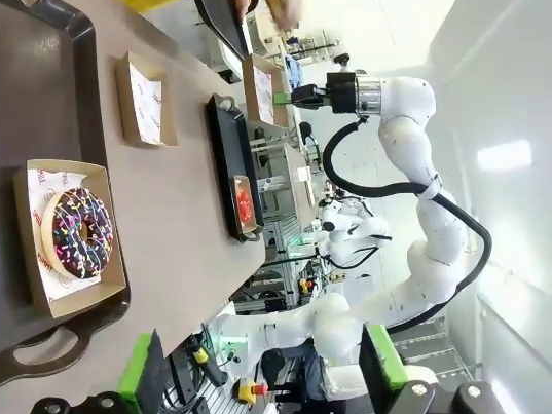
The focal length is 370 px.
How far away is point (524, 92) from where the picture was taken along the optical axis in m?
2.580

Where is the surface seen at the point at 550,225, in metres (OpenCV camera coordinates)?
(2.237, 0.137, 2.451)

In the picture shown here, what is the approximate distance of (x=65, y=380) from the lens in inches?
12.13

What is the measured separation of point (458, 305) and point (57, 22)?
16.721 ft

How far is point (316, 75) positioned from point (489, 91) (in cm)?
246.6

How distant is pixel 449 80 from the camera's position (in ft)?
12.966

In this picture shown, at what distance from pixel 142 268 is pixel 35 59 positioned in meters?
0.318

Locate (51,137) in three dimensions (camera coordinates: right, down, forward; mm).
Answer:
(-248, -79, 357)

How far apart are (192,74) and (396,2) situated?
3.845 meters

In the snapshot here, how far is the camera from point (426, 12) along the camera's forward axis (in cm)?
372.8

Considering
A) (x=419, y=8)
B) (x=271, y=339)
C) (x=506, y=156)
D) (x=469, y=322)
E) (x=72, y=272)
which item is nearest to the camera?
(x=72, y=272)

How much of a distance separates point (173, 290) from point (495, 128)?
3598 millimetres

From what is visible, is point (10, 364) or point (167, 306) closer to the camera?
point (10, 364)

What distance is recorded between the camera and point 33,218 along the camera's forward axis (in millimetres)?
285

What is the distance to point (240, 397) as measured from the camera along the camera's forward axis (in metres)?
1.088

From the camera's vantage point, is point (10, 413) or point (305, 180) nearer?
point (10, 413)

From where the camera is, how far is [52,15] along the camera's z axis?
35.6 centimetres

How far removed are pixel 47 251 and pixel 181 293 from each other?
327mm

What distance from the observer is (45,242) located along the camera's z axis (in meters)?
0.297

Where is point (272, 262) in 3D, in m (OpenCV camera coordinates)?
(-0.021, 0.403, 2.687)

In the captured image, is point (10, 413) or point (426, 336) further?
point (426, 336)

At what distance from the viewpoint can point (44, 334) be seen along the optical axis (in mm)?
297

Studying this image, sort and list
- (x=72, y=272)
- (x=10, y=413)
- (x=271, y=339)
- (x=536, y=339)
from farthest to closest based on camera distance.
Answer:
(x=536, y=339), (x=271, y=339), (x=72, y=272), (x=10, y=413)
